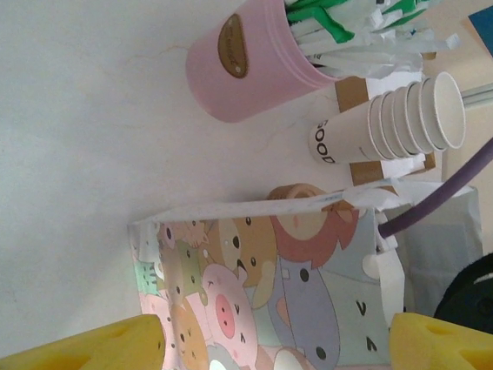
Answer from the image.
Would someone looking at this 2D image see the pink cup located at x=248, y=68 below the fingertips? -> No.
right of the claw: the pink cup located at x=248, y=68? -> No.
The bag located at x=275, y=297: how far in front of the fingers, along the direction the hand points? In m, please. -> About 0.054 metres.
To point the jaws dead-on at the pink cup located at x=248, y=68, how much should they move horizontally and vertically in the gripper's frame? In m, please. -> Left: 0.024 metres, then up: 0.048 metres.
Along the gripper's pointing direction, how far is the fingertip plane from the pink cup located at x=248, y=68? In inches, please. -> About 10.5 inches.
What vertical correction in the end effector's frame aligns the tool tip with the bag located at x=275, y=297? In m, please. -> Down: 0.035 metres.
